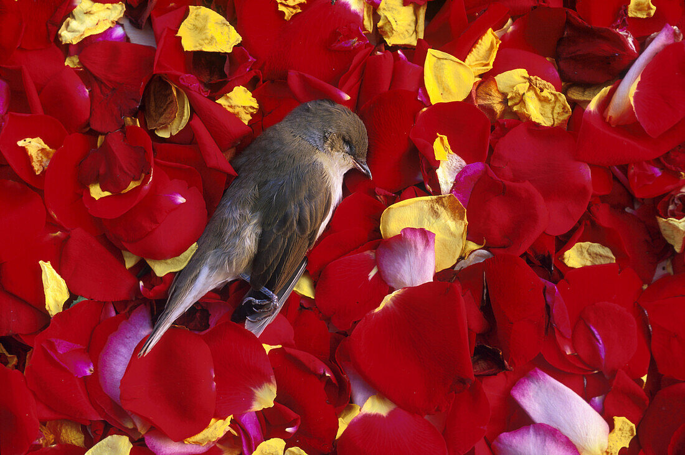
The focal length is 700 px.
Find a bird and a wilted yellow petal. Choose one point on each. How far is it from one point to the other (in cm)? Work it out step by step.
Bird: at (272, 212), depth ≈ 28.7 cm
Wilted yellow petal: at (433, 221), depth ≈ 28.9 cm
Difference in the image plane ≈ 6.6 cm
Depth difference = 28.9 − 28.7 = 0.2 cm
Straight-line distance = √(difference in the image plane² + depth difference²) = √(6.6² + 0.2²) = 6.6 cm
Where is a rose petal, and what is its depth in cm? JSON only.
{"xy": [412, 358], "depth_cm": 28.2}
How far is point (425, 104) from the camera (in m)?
0.307
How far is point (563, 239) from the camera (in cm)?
31.2
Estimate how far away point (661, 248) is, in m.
0.315
